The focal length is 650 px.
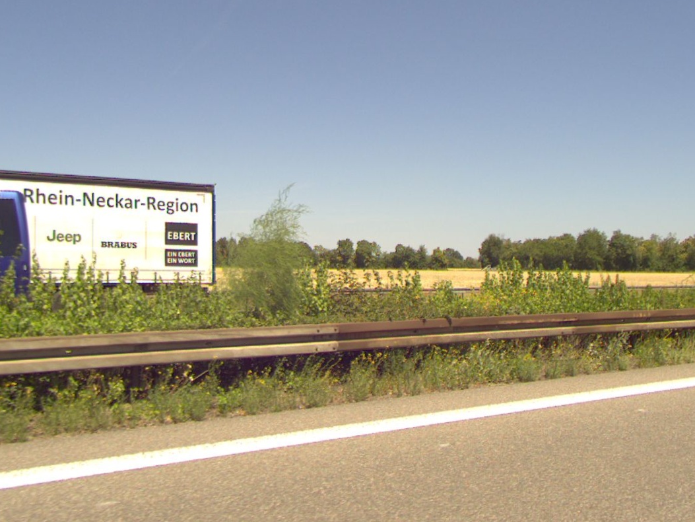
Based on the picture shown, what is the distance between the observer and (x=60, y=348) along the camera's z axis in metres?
5.57

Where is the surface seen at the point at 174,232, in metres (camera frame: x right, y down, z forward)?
(-5.25, -0.82, 19.25)

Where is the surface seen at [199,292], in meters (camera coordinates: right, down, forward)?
(-1.72, 0.35, 7.43)

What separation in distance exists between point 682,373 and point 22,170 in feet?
51.5

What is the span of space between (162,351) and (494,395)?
11.1 feet

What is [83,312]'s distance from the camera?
6.33m

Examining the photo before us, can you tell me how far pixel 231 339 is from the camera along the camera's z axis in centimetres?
641

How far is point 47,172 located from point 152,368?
12888 mm

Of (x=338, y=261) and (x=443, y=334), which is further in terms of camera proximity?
(x=338, y=261)

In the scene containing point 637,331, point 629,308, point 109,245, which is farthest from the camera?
point 109,245

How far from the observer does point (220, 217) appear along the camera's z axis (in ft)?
65.9

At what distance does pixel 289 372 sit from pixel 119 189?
13.3m

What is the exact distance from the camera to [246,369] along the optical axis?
7.84 m

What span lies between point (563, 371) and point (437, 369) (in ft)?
6.02

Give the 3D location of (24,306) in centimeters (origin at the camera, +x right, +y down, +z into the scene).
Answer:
(-300, 41, 582)

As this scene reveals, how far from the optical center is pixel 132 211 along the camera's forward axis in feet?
60.7

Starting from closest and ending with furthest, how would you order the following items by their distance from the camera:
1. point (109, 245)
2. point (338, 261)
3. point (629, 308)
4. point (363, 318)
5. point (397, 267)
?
point (363, 318)
point (338, 261)
point (397, 267)
point (629, 308)
point (109, 245)

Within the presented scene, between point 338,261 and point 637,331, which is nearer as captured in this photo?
point 338,261

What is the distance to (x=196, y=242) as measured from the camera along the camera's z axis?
1963 centimetres

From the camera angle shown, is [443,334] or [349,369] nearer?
[349,369]

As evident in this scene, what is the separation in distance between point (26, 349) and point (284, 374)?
8.48 feet

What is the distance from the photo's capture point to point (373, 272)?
352 inches

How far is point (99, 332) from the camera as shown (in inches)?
224
